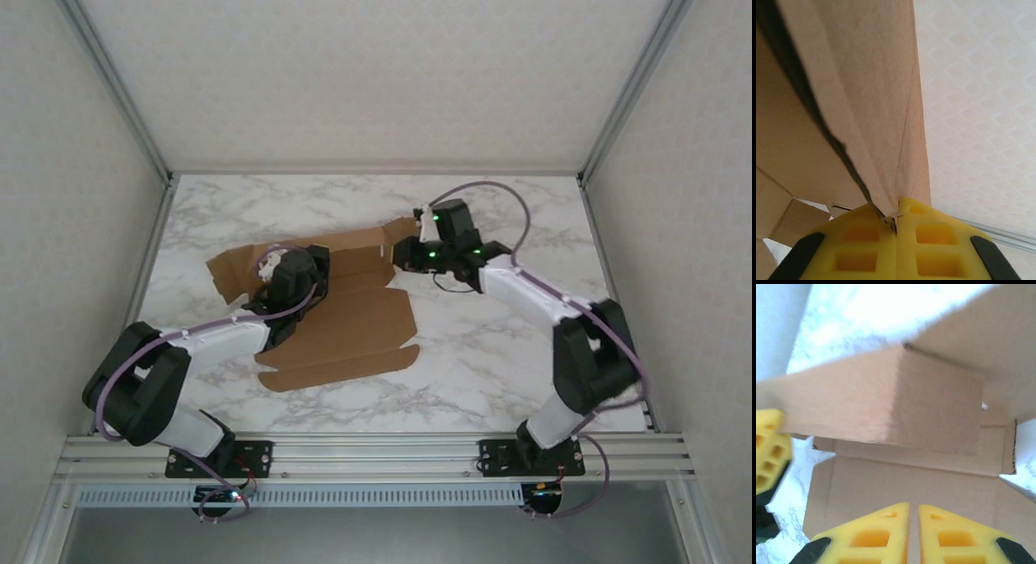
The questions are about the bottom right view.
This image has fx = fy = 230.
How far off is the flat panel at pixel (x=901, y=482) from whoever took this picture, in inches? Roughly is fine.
11 in
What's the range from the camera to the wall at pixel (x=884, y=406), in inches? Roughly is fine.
4 in
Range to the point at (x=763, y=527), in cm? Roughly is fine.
18 cm
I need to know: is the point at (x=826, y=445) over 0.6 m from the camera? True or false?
False
